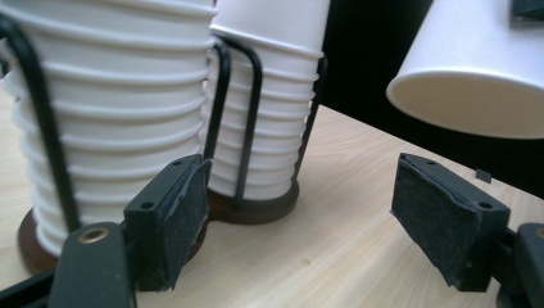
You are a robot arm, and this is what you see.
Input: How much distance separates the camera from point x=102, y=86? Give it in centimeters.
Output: I'd estimate 10.7cm.
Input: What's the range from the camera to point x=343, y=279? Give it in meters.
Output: Approximately 0.190m.
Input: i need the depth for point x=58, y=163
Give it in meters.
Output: 0.113m, roughly.
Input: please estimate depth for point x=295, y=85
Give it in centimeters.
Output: Roughly 19.0cm.
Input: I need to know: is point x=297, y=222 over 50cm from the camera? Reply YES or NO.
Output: NO
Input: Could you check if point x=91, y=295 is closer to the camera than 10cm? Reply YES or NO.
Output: YES
